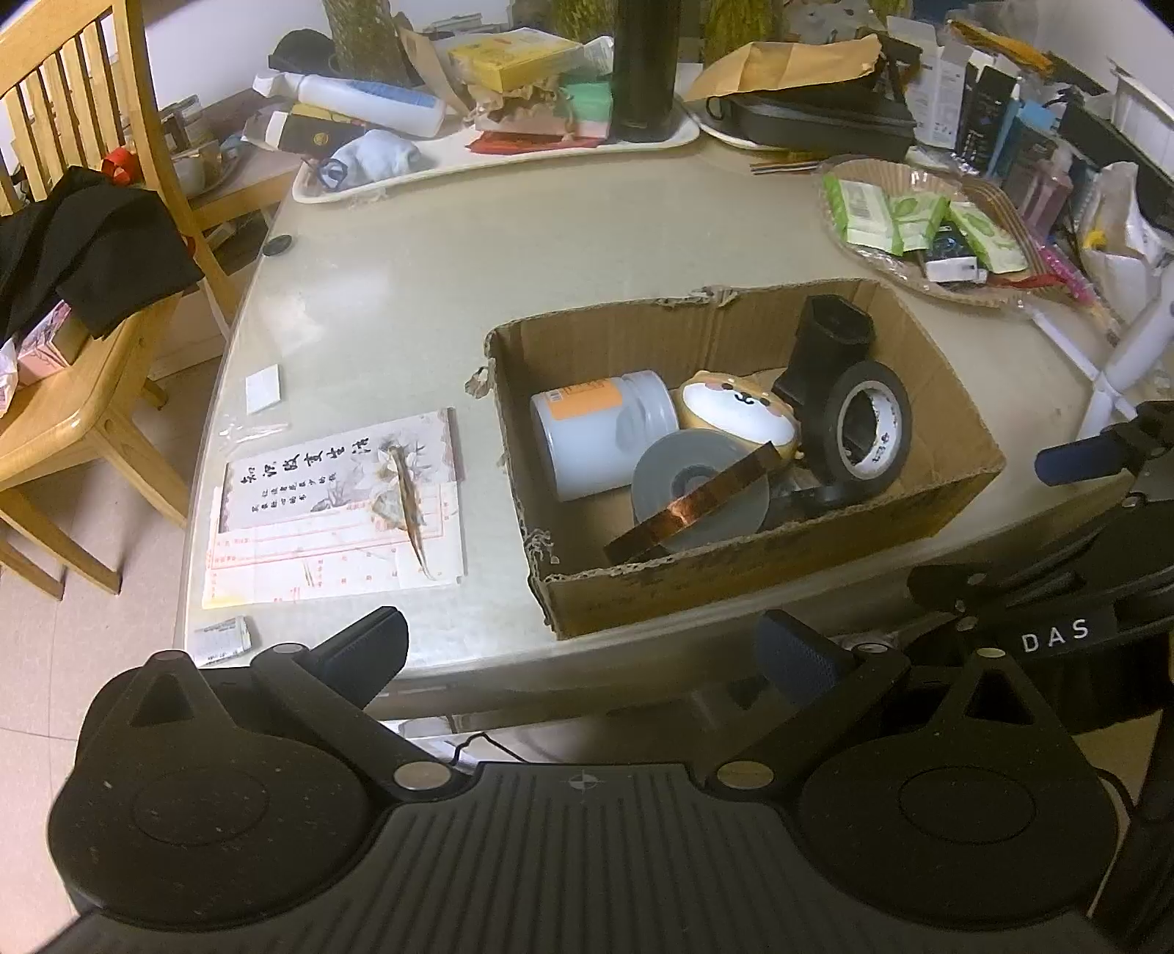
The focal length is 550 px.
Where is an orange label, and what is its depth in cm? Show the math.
Pixel: (585, 400)
Edges: (548, 407), (619, 391)
Size in pixels = √((619 − 548)² + (407 − 391)²) = 73 px
Actual size ≈ 3.4 cm
Distance = focal length × actual size / size in pixels = 550 × 3.4 / 73 = 25.6 cm
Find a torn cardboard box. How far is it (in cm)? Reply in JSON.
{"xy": [748, 580], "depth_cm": 23.9}
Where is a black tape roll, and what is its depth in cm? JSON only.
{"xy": [866, 422], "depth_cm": 28.0}
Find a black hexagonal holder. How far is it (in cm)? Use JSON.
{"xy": [833, 341], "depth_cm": 25.6}
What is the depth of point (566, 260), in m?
0.389
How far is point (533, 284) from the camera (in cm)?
37.5
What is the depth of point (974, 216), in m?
0.394
